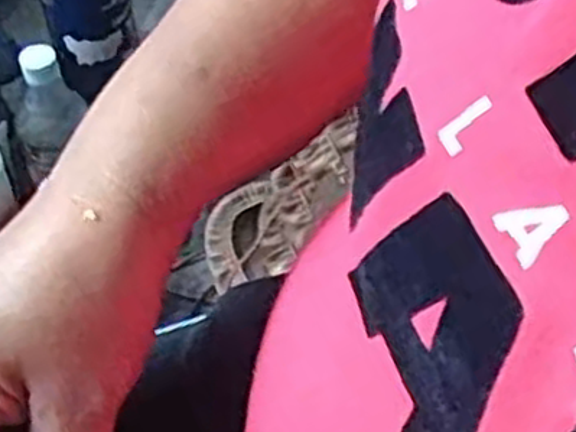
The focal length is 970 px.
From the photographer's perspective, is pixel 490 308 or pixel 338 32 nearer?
pixel 490 308

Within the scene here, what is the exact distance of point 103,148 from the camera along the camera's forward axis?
30.3cm

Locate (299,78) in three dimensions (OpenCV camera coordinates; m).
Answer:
(0.004, -0.045, 0.315)

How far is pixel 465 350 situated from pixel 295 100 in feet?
0.478

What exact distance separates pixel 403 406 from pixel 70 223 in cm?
12.4

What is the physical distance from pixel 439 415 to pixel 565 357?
0.130 ft

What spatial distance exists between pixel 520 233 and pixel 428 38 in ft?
0.167

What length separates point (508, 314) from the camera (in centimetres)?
17.8

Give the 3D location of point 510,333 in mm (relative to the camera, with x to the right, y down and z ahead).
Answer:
(40, 21, 178)

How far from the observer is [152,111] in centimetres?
30.0

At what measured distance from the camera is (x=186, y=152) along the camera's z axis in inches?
11.73

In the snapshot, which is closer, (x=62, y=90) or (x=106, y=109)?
(x=106, y=109)

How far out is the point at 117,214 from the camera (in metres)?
0.285

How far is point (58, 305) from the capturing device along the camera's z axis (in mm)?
274

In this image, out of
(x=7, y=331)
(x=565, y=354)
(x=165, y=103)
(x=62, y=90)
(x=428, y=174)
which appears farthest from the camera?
(x=62, y=90)

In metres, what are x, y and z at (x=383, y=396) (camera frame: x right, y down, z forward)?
(0.021, 0.040, 0.216)

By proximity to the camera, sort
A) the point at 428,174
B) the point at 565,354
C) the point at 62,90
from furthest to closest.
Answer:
the point at 62,90
the point at 428,174
the point at 565,354

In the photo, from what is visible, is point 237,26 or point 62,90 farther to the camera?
point 62,90

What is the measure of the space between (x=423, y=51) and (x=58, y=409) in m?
0.149

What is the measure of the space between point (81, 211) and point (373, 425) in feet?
0.376

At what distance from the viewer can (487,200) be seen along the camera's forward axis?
0.592ft

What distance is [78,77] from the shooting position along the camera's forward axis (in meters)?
0.978

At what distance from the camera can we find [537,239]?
17.3 centimetres
